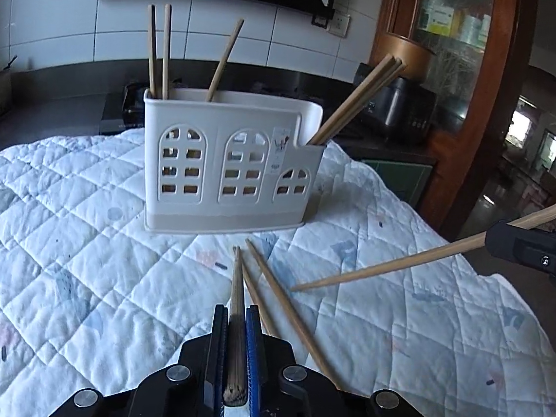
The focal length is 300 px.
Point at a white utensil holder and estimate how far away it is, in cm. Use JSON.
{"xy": [228, 163], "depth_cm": 28.6}
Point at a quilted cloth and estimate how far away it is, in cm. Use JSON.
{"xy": [49, 293], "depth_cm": 23.1}
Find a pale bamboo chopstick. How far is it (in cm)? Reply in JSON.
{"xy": [473, 242], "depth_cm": 13.4}
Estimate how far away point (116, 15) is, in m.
0.750
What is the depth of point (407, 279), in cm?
32.0
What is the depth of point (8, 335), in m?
0.187
